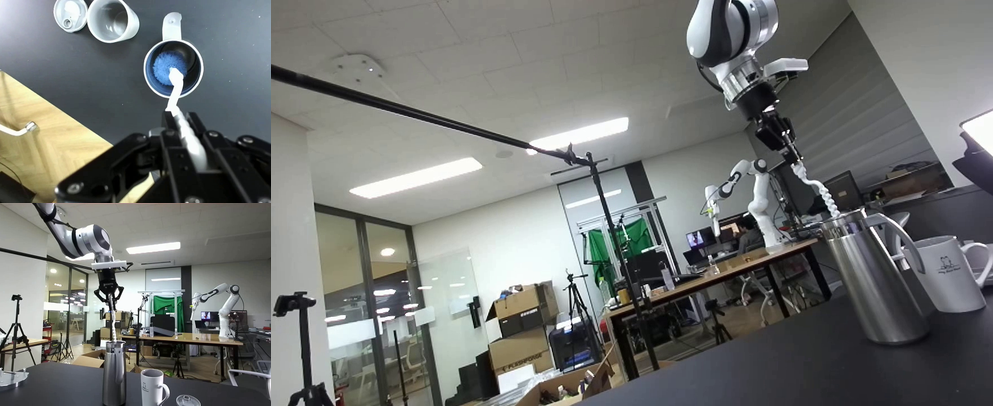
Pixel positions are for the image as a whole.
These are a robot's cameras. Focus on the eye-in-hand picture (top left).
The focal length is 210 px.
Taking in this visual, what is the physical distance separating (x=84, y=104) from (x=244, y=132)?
0.441m

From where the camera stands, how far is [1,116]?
64.62 inches

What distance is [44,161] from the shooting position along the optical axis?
1.679m

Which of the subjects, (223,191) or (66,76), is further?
(66,76)

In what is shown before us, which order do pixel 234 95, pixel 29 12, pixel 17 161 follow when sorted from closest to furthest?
pixel 234 95 → pixel 29 12 → pixel 17 161

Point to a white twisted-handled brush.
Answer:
[175,91]

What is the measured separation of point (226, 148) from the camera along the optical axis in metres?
0.104

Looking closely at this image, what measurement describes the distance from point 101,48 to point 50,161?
1.405 metres

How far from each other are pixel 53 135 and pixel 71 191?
5.355 ft

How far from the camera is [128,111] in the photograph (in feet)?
1.906

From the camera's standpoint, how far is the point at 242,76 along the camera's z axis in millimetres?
489

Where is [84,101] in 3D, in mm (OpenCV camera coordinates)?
(-147, 0, 601)

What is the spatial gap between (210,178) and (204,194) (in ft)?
0.073

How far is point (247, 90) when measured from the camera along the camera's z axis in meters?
0.496

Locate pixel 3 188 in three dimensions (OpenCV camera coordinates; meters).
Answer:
(-1.072, 0.710, 1.724)

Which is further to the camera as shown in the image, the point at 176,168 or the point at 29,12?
the point at 29,12

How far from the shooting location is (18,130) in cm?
164.2

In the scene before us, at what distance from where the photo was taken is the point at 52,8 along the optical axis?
54.3 cm
